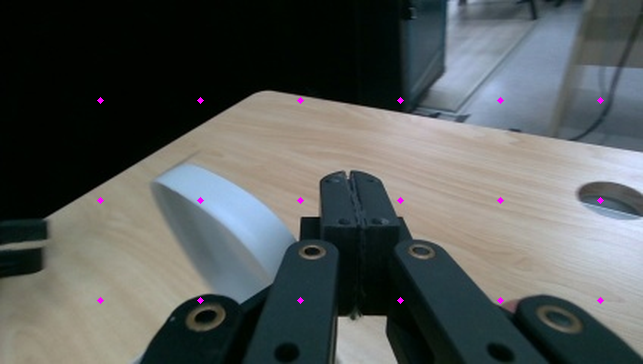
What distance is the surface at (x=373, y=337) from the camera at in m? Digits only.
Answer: 0.23
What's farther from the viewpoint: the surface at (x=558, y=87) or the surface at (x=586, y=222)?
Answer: surface at (x=558, y=87)
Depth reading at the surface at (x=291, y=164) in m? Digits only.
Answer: 0.42
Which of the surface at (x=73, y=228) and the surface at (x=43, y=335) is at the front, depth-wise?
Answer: surface at (x=43, y=335)
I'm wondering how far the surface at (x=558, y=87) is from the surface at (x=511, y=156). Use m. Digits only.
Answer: 1.63
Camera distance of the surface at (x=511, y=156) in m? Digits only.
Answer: 0.35
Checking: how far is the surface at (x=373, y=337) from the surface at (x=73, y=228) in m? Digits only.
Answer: 0.38
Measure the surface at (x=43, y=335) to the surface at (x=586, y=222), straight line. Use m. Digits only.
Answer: 0.47
